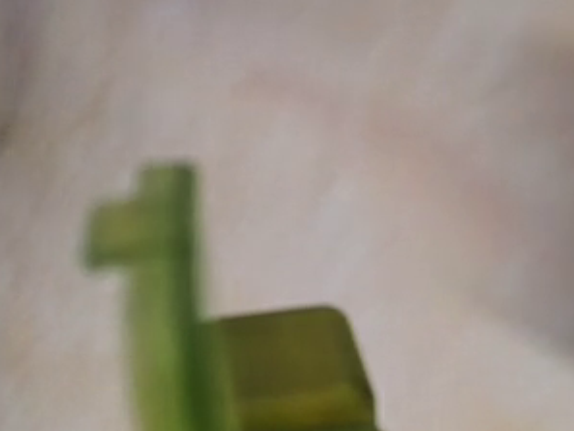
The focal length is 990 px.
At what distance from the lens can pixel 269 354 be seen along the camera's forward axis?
11.4 cm

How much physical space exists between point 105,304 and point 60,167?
0.094m

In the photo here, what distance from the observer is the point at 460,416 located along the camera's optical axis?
0.618 ft

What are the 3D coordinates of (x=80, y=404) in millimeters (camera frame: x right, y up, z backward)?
(-83, -75, -387)

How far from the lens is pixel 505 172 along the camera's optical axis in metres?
0.185

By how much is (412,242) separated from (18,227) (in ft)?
1.076

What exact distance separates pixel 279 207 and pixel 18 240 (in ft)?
0.875

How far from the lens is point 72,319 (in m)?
0.401

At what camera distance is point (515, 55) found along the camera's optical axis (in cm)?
18.6

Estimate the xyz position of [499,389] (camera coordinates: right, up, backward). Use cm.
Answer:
(4.0, -3.3, -18.0)

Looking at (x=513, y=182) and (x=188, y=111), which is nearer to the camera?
(x=513, y=182)

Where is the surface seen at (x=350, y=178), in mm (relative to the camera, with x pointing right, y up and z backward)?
(15, 9, -231)

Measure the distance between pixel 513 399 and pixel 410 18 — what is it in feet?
0.292

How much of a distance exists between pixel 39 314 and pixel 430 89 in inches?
11.21

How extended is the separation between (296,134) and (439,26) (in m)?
0.060

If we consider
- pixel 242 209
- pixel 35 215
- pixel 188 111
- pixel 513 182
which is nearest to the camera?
pixel 513 182

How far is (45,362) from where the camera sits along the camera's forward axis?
1.414 feet

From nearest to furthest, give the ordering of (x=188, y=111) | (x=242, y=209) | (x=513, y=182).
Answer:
1. (x=513, y=182)
2. (x=242, y=209)
3. (x=188, y=111)

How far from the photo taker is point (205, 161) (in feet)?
0.993

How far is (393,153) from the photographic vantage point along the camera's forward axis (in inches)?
8.57

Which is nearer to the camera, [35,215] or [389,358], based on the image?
[389,358]

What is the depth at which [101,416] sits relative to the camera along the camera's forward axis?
0.364 metres
